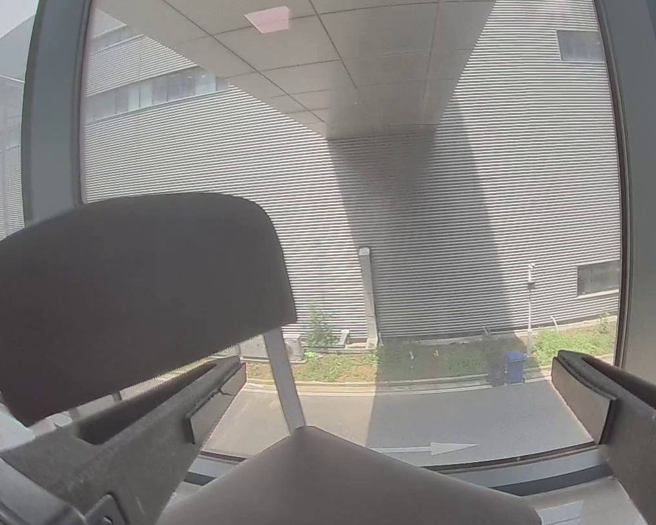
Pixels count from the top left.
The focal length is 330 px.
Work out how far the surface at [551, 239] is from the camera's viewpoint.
627 millimetres.

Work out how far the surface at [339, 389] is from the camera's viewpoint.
829 millimetres.

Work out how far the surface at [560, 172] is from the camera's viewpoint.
587 millimetres.

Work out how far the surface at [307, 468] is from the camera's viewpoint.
420 millimetres.

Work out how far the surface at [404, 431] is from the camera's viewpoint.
796 millimetres.

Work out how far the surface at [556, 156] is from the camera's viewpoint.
585 millimetres.

